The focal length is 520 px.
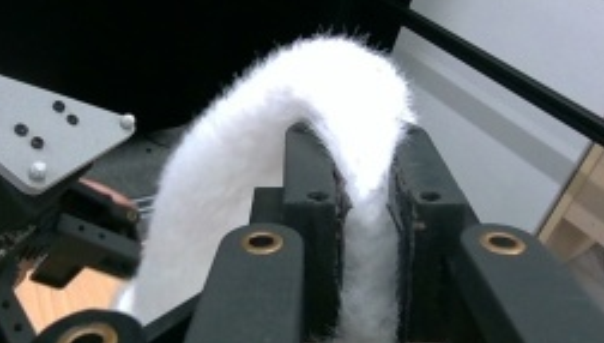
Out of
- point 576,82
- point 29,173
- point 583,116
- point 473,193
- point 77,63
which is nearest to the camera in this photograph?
point 29,173

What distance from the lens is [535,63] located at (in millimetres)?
1346

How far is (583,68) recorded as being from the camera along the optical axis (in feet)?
4.125

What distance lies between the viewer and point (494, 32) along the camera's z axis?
1416 millimetres

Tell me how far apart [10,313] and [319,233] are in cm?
17.3

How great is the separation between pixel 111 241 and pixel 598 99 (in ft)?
4.290

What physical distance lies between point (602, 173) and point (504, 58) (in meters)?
0.391

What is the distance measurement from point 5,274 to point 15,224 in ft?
0.077

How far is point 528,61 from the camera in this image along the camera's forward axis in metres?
1.360

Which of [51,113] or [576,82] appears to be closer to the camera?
[51,113]

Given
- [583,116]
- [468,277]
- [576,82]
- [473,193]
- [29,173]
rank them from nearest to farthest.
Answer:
[468,277], [29,173], [583,116], [576,82], [473,193]

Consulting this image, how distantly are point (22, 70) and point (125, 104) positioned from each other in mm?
325

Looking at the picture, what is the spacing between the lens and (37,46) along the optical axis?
1315 mm

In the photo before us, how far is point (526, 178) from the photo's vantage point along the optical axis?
146.8 centimetres

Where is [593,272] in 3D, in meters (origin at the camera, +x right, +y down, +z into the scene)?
(1.002, 0.344, 1.805)

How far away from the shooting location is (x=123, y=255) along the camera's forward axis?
0.251 meters

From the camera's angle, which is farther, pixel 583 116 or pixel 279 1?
pixel 279 1

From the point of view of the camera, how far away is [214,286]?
6.2cm

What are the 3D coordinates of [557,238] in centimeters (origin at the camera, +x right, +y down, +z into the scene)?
(75.0, 19.5, 153.8)

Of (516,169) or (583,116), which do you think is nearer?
(583,116)

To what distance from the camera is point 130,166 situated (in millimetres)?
1718

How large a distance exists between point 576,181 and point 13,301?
1440mm

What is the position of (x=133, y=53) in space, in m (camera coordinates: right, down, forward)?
(-0.485, -0.339, 1.477)
